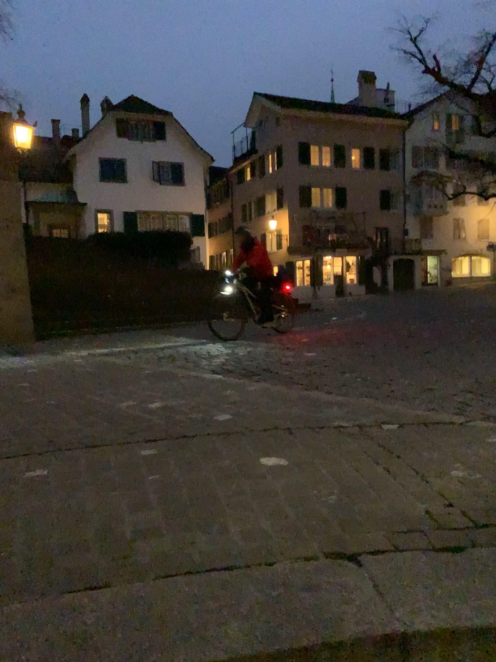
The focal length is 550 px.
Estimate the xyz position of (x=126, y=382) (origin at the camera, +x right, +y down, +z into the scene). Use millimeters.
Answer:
(-956, 468, 4359)

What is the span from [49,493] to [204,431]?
3.37 feet

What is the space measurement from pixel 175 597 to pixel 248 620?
0.17m

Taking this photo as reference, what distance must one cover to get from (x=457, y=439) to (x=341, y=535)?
45.4 inches

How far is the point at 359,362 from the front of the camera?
4.80 m

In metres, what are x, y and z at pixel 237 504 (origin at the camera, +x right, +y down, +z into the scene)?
(-0.03, 0.56, 1.70)

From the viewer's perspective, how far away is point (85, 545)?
1419 millimetres

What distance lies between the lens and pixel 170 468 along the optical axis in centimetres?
213

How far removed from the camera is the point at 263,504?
1.69 metres

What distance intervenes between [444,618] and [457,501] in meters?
0.62

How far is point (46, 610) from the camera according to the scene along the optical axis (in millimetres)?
1124

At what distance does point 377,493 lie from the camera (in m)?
1.75

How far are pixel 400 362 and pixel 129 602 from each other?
388 centimetres

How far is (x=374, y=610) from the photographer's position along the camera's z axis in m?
1.11

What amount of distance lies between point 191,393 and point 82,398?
746 millimetres

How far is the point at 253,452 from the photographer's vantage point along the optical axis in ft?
7.69

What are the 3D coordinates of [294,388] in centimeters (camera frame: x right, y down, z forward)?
(34, 46, 394)

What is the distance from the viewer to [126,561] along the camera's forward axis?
1326 millimetres
